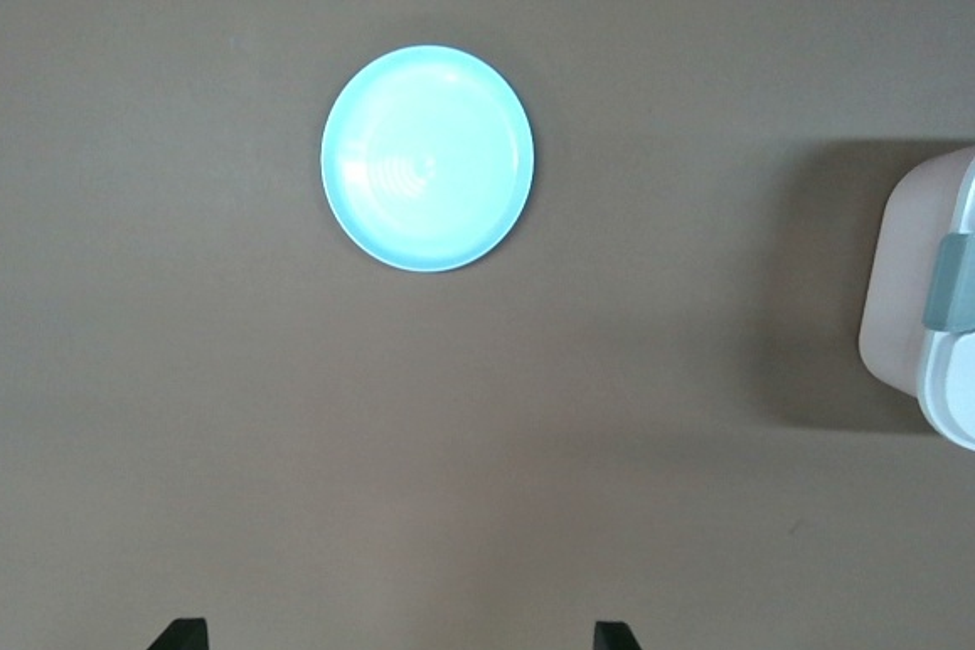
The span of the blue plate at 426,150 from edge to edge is 184 mm.
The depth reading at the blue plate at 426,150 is 574 mm.
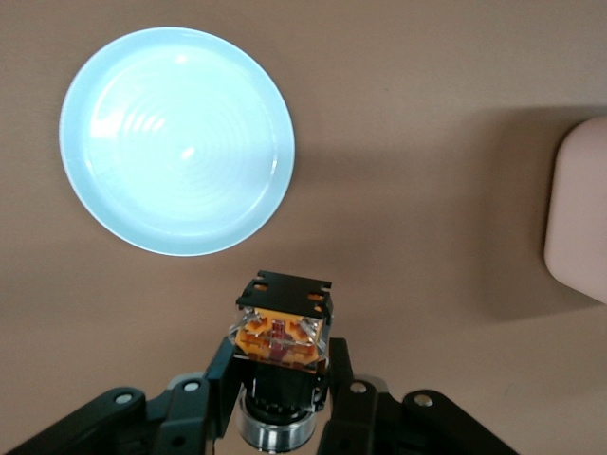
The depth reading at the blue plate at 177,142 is 315 mm.
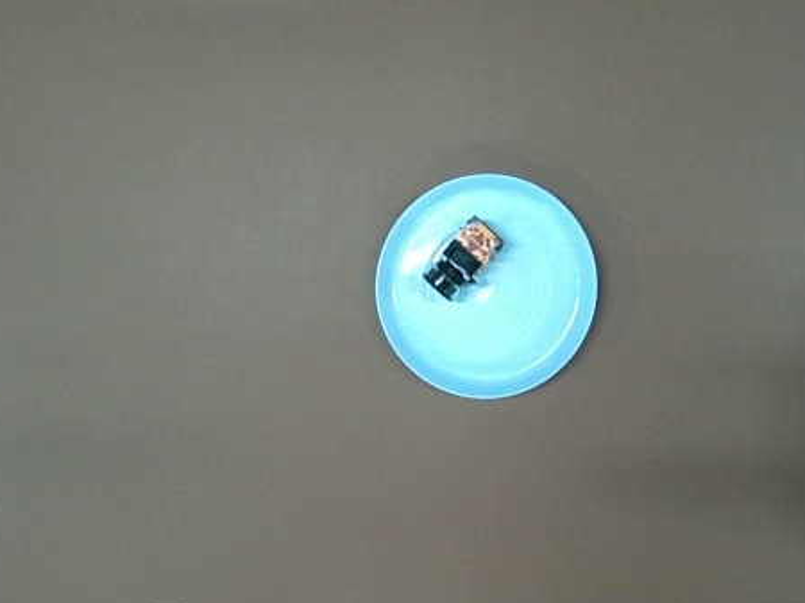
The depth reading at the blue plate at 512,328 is 592 mm.
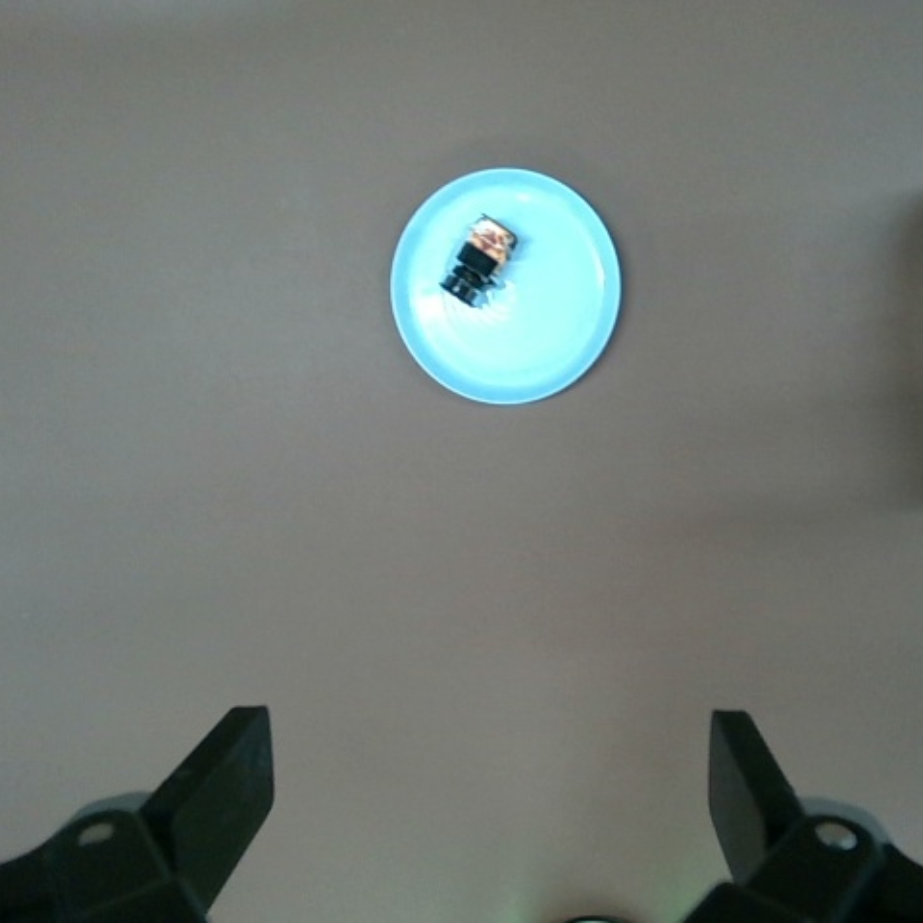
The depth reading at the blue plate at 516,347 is 620 mm.
